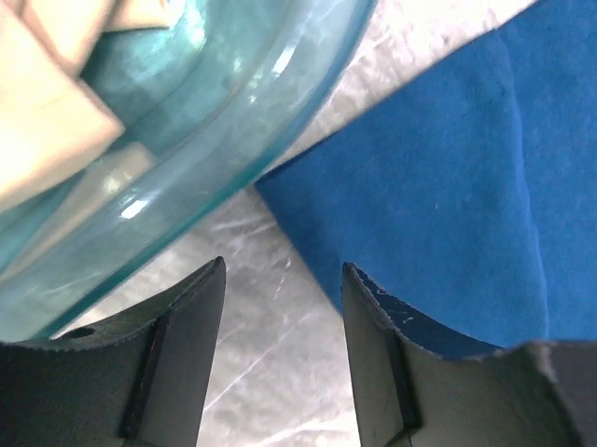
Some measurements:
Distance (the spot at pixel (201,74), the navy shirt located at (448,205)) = 12.9 centimetres
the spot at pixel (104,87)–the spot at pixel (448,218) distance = 16.2 centimetres
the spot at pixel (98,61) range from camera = 12.7 centimetres
